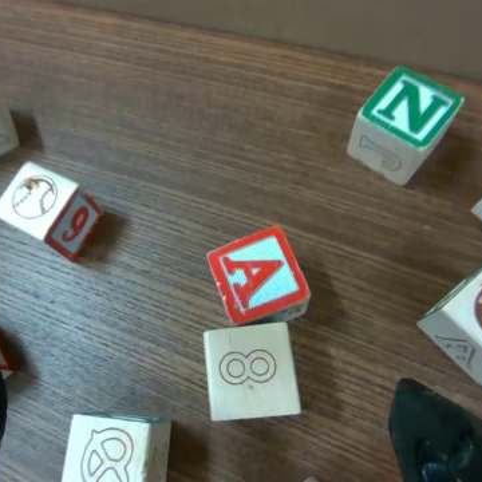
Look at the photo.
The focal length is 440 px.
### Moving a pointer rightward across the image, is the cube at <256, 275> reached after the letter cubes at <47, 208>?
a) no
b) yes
b)

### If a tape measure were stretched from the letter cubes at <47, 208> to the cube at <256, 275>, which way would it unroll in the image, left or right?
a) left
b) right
b)

